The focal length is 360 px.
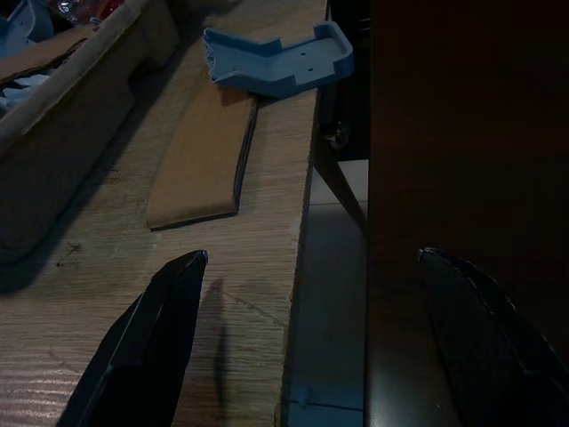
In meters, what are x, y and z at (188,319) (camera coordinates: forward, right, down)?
(0.090, -0.025, 0.030)

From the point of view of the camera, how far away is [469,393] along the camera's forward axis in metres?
0.08

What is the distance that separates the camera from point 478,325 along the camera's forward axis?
77 mm

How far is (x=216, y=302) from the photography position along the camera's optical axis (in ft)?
0.41

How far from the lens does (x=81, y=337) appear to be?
131mm

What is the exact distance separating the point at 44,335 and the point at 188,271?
89 millimetres

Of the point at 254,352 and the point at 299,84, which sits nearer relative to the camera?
the point at 254,352

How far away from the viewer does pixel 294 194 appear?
15.0 centimetres

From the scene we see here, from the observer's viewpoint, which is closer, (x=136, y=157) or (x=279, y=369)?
(x=279, y=369)

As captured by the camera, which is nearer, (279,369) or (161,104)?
(279,369)

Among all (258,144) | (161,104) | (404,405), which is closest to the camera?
(404,405)

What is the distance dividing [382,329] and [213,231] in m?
0.08

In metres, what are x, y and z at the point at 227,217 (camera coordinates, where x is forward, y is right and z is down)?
(0.151, -0.024, 0.006)

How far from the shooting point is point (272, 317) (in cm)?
11.5

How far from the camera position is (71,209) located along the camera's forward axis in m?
0.18

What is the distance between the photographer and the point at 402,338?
104 mm

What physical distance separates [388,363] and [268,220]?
0.227ft

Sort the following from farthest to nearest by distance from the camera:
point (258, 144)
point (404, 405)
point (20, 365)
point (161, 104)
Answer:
point (161, 104) > point (258, 144) > point (20, 365) > point (404, 405)

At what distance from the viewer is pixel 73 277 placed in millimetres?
153

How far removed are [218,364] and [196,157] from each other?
10.0cm

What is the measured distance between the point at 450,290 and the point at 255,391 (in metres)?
0.06

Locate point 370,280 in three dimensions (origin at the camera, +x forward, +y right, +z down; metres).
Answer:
(0.118, 0.029, 0.026)

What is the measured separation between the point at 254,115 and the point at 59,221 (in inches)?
4.57
